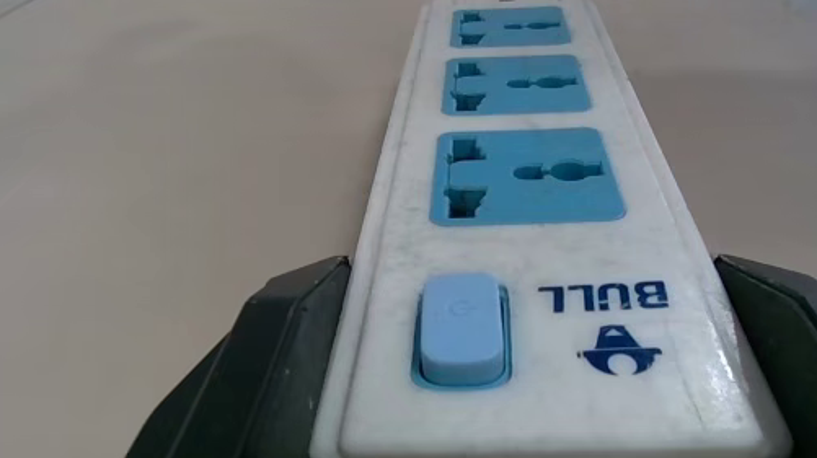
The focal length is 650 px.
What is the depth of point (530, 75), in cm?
15.7
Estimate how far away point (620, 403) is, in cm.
7.7
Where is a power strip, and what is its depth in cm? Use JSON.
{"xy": [548, 401], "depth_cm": 7.7}
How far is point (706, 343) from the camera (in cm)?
8.3
